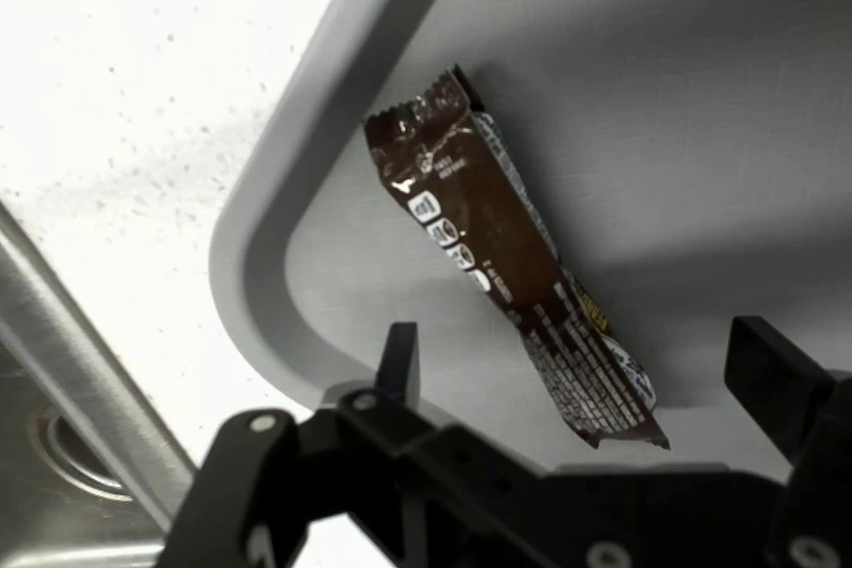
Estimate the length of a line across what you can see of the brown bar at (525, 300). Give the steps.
Real size ≈ 12.3 cm
Endpoints: (407, 101), (609, 439)
Size in the image = √((609 − 407)² + (439 − 101)²) = 394 px
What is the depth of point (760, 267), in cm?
18.3
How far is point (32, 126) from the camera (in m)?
0.18
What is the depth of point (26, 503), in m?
0.51
